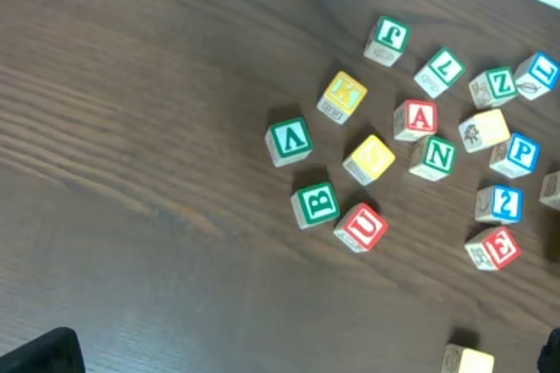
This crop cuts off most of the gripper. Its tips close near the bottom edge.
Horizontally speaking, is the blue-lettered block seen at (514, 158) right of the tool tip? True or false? True
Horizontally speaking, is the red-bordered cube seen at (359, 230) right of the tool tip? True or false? True
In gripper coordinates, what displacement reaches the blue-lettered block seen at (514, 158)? Right 19.4 centimetres, then down 9.4 centimetres, then forward 33.7 centimetres
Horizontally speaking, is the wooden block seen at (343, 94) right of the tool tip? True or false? True
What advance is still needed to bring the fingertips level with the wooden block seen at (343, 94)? Around 33.8 centimetres
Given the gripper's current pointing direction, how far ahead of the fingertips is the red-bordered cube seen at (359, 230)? Around 26.8 centimetres
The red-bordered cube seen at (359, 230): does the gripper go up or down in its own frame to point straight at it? Down
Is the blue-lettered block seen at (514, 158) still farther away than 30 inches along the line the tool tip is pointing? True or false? False
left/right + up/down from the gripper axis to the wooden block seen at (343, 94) Right 3.2 centimetres, then down 3.5 centimetres
